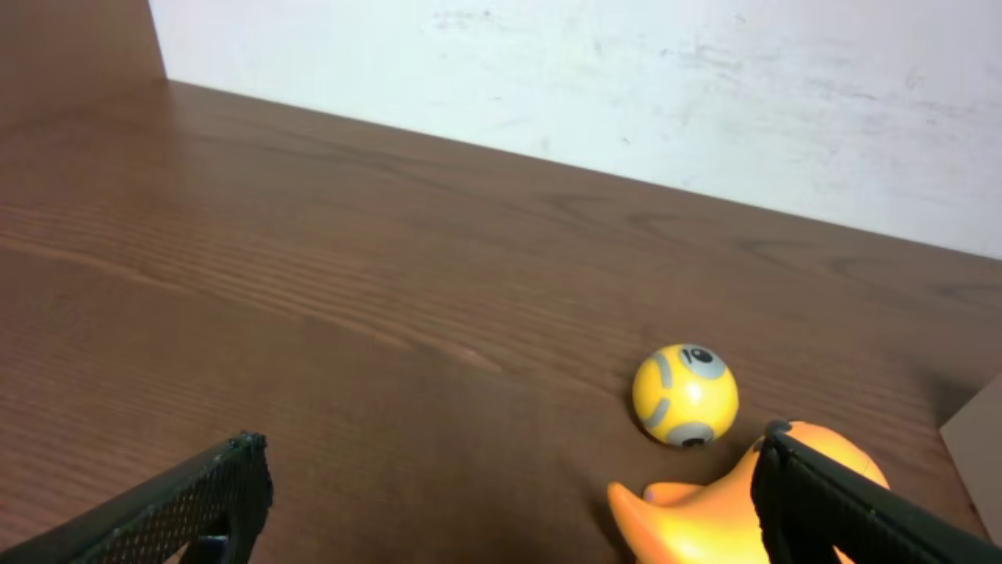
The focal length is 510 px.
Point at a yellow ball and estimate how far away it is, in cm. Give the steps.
Pixel: (683, 383)
Opposite edges: (633, 395), (736, 395)
Apparent size = 736 - 633 = 103 px
Actual size: about 5.6 cm
Distance = focal length * actual size / apparent size = 510 * 5.6 / 103 = 27.7 cm
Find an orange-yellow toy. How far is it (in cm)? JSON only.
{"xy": [694, 524], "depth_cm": 20.2}
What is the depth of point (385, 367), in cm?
32.1
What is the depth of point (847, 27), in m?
0.485
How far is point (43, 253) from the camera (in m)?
0.364
